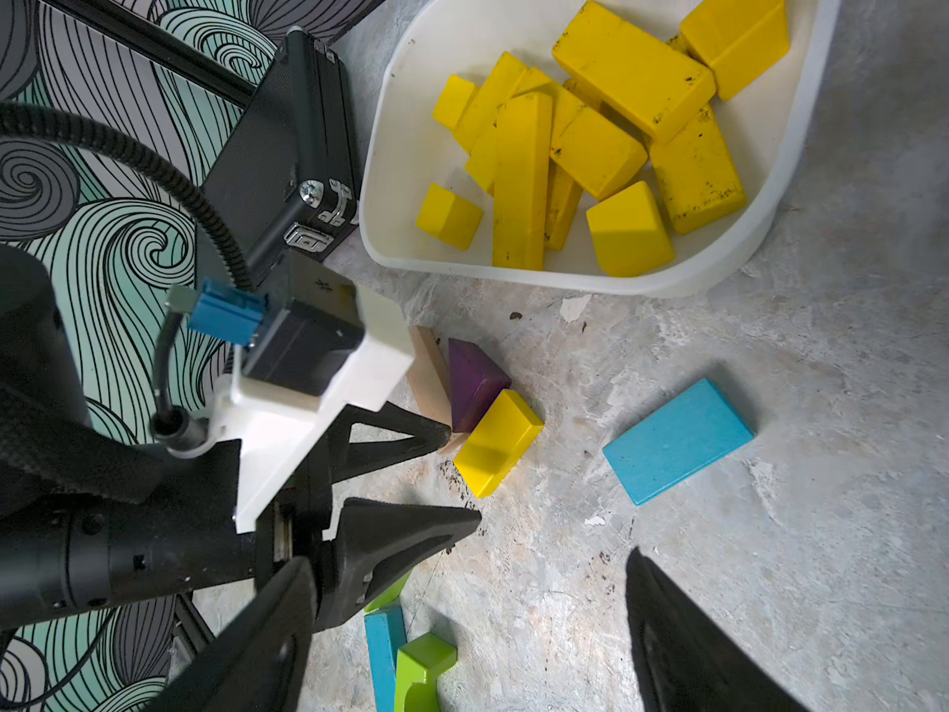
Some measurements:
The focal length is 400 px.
A gripper closing on the loose yellow block needs an opening of about 3.3cm.
Lengthwise, the loose yellow block comes in at around 6.3cm.
In camera coordinates, the loose yellow block has a depth of 24.5cm.
